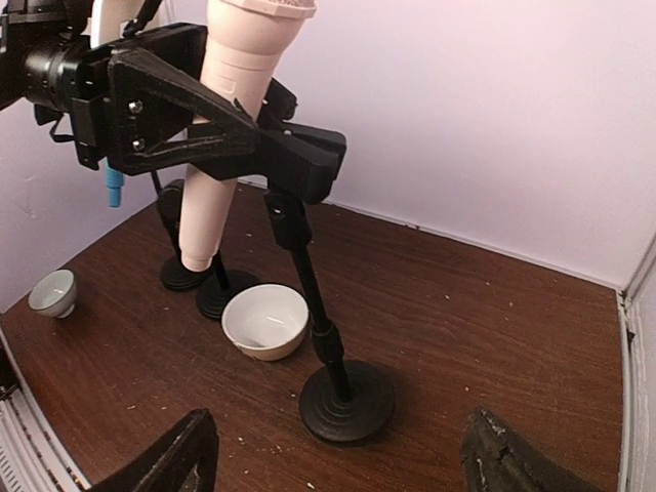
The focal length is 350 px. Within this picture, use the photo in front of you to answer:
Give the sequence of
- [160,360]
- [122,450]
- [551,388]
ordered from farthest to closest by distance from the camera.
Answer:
[160,360], [551,388], [122,450]

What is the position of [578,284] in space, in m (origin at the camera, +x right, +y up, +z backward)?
(0.464, -0.077, -0.541)

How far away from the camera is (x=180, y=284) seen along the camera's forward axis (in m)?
0.577

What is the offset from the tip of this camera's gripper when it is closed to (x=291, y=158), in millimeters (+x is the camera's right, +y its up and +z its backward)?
(-21, 94, -66)

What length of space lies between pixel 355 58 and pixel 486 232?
428mm

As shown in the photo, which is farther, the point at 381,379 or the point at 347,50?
the point at 347,50

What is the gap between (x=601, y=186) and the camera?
48.1 cm

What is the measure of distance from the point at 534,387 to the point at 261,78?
1.589ft

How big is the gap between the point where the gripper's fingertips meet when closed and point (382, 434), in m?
0.335

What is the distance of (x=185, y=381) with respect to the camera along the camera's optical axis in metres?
0.435

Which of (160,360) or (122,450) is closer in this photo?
(122,450)

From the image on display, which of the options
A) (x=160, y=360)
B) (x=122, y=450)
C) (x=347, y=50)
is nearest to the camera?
(x=122, y=450)

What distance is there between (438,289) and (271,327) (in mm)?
278

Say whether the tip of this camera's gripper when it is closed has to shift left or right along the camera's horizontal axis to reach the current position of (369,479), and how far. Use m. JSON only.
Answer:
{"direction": "right", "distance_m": 0.039}

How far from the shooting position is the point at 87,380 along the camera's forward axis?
422 millimetres

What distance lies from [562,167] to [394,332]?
40.8cm

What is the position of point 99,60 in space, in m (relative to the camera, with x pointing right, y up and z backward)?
(-0.112, 0.088, -0.125)

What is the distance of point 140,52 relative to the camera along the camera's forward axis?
125 millimetres

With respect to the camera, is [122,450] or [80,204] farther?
[80,204]

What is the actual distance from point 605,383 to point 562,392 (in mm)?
84

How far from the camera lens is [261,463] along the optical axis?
0.345 meters

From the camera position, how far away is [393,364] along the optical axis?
17.87 inches

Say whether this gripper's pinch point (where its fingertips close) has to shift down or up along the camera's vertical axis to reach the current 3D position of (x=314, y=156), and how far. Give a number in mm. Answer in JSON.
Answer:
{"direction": "up", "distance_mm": 95}

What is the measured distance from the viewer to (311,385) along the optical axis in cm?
39.5

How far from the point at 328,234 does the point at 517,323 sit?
1.297ft

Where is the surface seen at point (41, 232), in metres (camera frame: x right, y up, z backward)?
(-0.694, 0.027, -0.626)

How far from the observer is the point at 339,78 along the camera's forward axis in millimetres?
643
